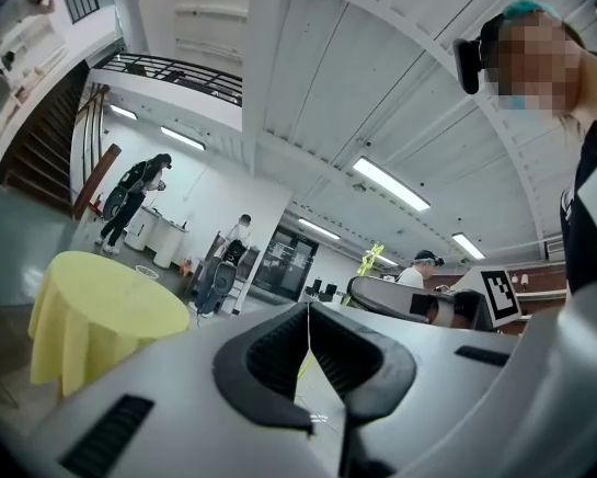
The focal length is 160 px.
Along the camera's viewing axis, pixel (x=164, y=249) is 2.29m out.
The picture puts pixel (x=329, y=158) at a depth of 2.26m.
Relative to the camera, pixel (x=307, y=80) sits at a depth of 1.25m.
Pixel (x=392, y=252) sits 4.67m from the camera.
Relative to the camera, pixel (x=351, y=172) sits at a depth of 2.36m.
